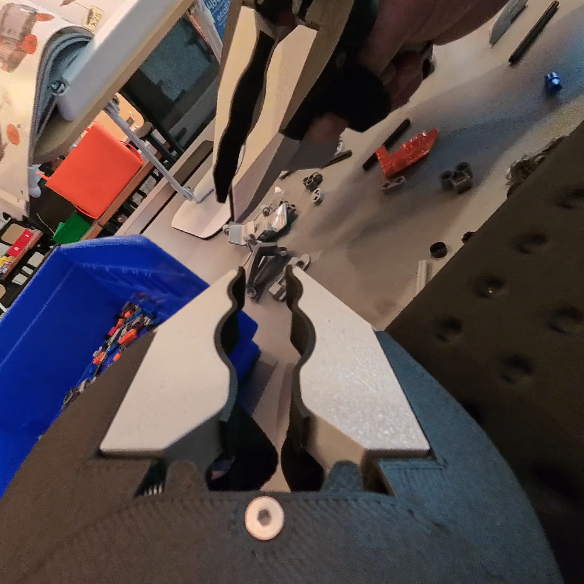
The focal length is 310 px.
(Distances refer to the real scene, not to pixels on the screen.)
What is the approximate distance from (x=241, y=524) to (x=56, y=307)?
383 mm

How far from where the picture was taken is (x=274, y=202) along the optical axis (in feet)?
0.948

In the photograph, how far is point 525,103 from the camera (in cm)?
19.2

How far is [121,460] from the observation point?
0.188 ft

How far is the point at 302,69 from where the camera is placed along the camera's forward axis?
14.3 cm

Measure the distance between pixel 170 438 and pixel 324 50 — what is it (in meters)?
0.153

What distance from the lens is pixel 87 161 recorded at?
1.466 meters

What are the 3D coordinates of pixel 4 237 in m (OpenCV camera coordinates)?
(-4.539, -0.843, 4.527)

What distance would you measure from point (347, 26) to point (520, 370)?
5.50 inches

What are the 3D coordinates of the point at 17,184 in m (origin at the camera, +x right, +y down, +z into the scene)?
(-0.244, -0.094, 0.257)

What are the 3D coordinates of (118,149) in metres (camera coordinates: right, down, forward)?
(-0.877, -0.709, 1.511)

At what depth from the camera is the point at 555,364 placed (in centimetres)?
10.0

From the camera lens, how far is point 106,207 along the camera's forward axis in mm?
1578

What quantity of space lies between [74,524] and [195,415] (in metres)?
0.027

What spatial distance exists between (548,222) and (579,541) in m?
0.101

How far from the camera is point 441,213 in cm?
18.3

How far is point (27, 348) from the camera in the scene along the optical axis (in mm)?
312

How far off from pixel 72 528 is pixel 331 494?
43mm
